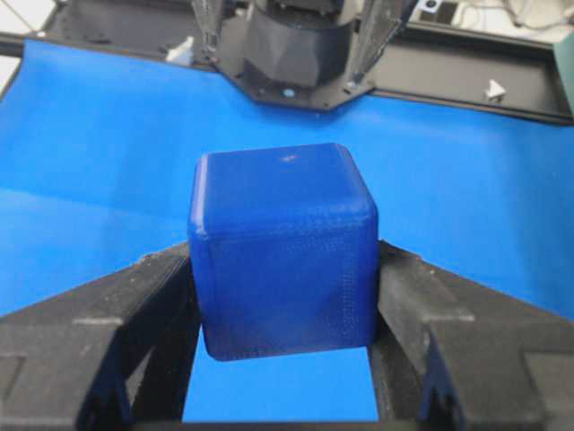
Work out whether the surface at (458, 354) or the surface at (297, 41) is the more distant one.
the surface at (297, 41)
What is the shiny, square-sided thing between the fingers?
A blue block
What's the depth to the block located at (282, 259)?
12.1 centimeters
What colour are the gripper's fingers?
Dark grey or black
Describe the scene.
A gripper with dark fingers holds a glossy cube-like object close to the camera. Behind it is a flat blue surface bordered by a dark frame. At the top, dark mechanical equipment stands at the edge of the surface.
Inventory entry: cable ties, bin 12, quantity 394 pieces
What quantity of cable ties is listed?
The entry lists 394 pieces.
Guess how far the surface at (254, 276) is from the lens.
12.1 centimeters
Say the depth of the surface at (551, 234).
59.2 centimeters
